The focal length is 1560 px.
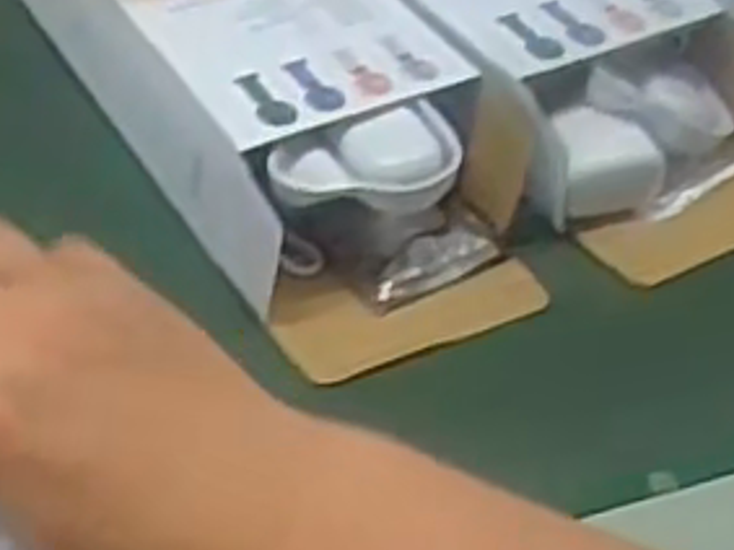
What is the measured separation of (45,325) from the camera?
37.3 cm

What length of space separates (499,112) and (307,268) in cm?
8.3

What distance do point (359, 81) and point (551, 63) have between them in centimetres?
6.6

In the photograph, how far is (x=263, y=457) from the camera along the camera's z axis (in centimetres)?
35.8

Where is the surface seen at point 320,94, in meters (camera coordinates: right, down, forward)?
(-0.015, -0.060, 0.518)

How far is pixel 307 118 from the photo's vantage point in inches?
20.13

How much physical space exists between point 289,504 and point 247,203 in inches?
6.56

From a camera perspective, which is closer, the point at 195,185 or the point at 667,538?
the point at 667,538

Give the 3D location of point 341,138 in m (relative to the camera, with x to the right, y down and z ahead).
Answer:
(-0.009, -0.045, 0.519)

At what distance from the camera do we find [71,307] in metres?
0.379

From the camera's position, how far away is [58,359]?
36.6 centimetres

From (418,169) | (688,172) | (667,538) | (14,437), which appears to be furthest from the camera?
(688,172)

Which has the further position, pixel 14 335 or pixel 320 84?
pixel 320 84

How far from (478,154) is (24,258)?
19.3 centimetres

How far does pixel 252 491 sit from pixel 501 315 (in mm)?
179

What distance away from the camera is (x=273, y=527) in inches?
14.01

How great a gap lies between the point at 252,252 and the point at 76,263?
10.7cm

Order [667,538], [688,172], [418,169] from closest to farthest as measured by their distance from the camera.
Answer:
1. [667,538]
2. [418,169]
3. [688,172]

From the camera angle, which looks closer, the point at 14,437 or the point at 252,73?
the point at 14,437

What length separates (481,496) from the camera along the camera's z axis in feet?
1.122

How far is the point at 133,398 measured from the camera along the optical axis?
0.363 m

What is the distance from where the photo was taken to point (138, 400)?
1.192ft

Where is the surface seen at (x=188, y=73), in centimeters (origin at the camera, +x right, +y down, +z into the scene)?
(-6.0, -6.8, 52.3)
